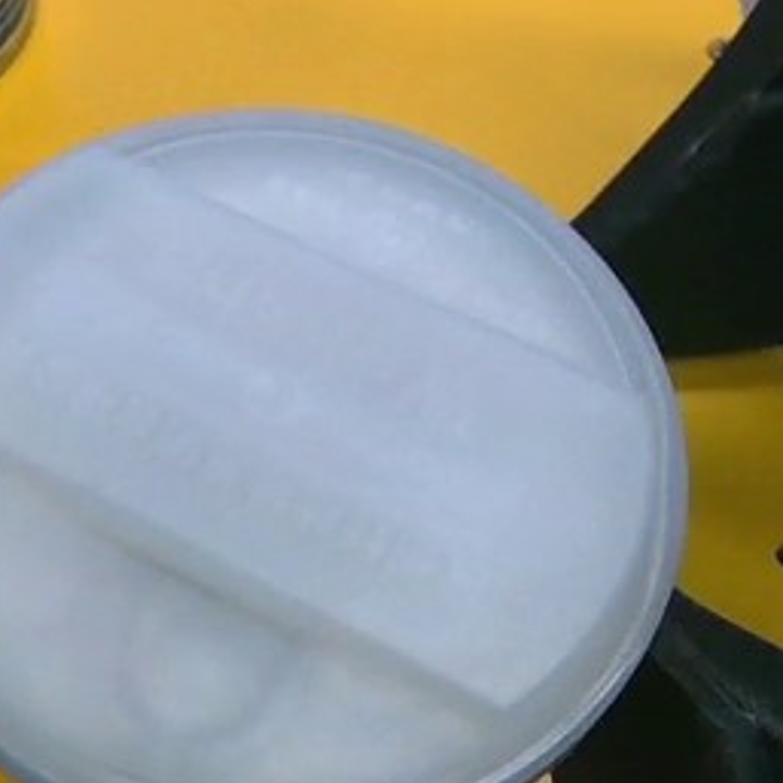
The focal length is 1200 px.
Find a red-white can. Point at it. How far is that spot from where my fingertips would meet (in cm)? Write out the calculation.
Where the fingertips would meet: at (262, 522), depth ≈ 14.9 cm
Red-white can: at (266, 470), depth ≈ 9.4 cm
Forward = object depth − fingertip depth = 9.4 − 14.9 = -5.5 cm
Right of the fingertips ≈ 0.1 cm
Down from the fingertips ≈ -1.1 cm
Total distance = √(forward² + right² + down²) = √((-5.5)² + 0.1² + (-1.1)²) = 5.6 cm
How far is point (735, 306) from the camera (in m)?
0.217
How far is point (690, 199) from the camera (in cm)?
19.7
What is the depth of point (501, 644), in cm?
9.0
